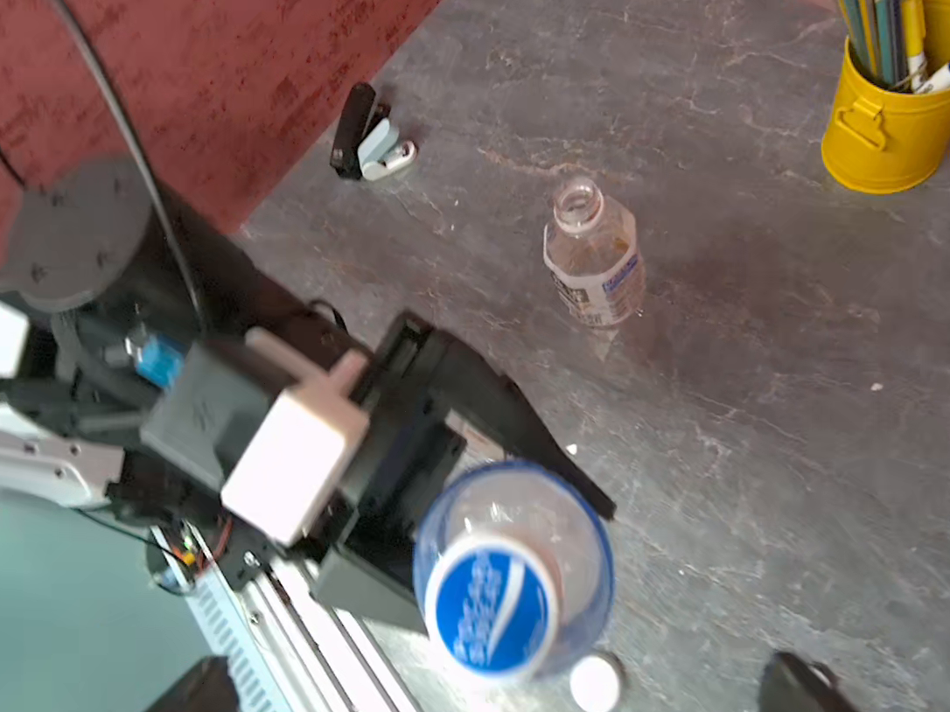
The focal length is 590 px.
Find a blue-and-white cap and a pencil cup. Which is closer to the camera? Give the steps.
Blue-and-white cap: pixel (491, 605), depth: about 12.1 cm
Pencil cup: pixel (887, 132), depth: about 44.0 cm
Compare the depths: 12.1 < 44.0
Closer: blue-and-white cap
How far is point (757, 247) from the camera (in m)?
0.523
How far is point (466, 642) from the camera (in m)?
0.121
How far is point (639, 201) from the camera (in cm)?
57.8
